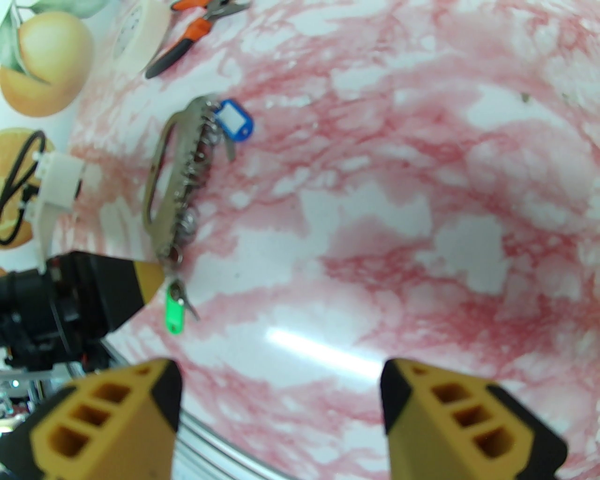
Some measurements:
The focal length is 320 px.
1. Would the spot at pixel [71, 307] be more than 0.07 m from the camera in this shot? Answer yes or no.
yes
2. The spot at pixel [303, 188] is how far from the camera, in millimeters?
approx. 202 mm
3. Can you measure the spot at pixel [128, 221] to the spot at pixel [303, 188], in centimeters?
approx. 22 cm
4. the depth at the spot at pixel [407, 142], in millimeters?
approx. 166 mm
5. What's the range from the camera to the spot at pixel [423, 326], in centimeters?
approx. 15 cm
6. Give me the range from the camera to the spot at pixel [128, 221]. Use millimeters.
approx. 322 mm
